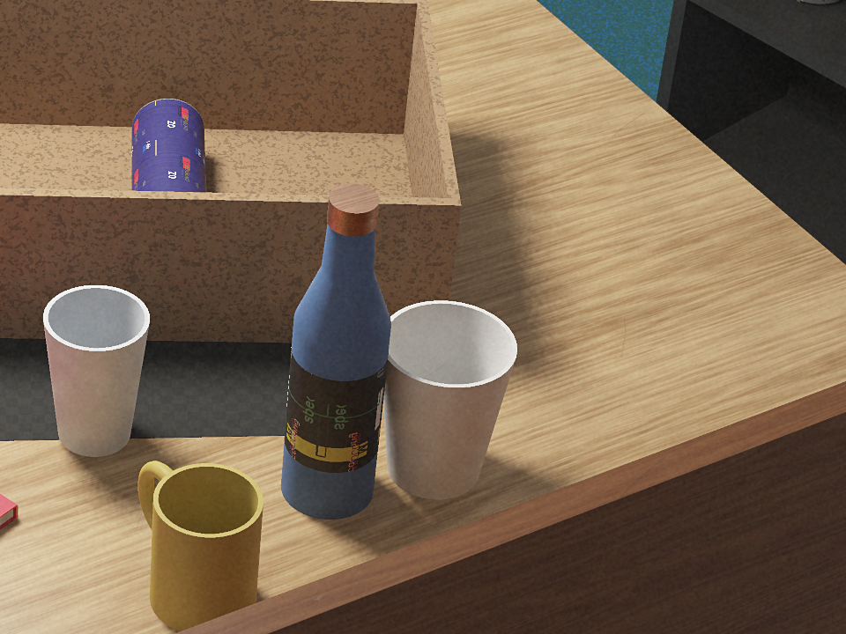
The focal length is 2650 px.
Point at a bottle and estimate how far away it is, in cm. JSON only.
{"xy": [337, 368], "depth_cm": 161.0}
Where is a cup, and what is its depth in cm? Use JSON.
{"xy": [95, 365], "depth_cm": 165.4}
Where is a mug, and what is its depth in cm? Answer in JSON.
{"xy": [197, 561], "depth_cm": 155.8}
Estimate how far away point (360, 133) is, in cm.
202.4
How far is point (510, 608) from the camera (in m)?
1.333
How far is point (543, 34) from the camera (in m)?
2.166
